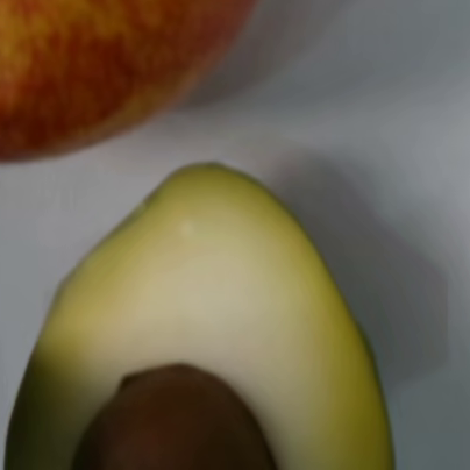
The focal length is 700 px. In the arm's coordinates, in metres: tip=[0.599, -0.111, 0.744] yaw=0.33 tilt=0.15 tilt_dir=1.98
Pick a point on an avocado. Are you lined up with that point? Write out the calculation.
Avocado: at (203, 308)
Spot straight below the gripper: (249, 375)
Offset right in the picture ~ -0.007 m
Offset up in the picture ~ 0.012 m
Picture right, in the arm's axes = (cos(yaw), sin(yaw)) = (cos(0.33), sin(0.33)) = (0.946, 0.324)
Picture up, in the arm's axes = (-sin(yaw), cos(yaw)) = (-0.324, 0.946)
Move = offset right * picture right + offset up * picture up = -0.007 * (0.946, 0.324) + 0.012 * (-0.324, 0.946) = (-0.011, 0.009) m
New position = tip + move = (0.599, -0.111) + (-0.011, 0.009) = (0.588, -0.102) m
Distance to move = sqrt((-0.011)**2 + 0.009**2) = 0.014 m
Lined up (within 0.02 m)? 0.014 < 0.02, so yes
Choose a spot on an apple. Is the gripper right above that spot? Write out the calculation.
Apple: at (28, 16)
Spot straight below the gripper: (249, 375)
Offset right in the picture ~ -0.023 m
Offset up in the picture ~ 0.059 m
Picture right, in the arm's axes = (cos(yaw), sin(yaw)) = (cos(0.33), sin(0.33)) = (0.946, 0.324)
Picture up, in the arm's axes = (-sin(yaw), cos(yaw)) = (-0.324, 0.946)
Move = offset right * picture right + offset up * picture up = -0.023 * (0.946, 0.324) + 0.059 * (-0.324, 0.946) = (-0.041, 0.048) m
New position = tip + move = (0.599, -0.111) + (-0.041, 0.048) = (0.558, -0.063) m
Distance to move = sqrt((-0.041)**2 + 0.048**2) = 0.063 m
Lined up (within 0.02 m)? 0.063 >= 0.02, so no
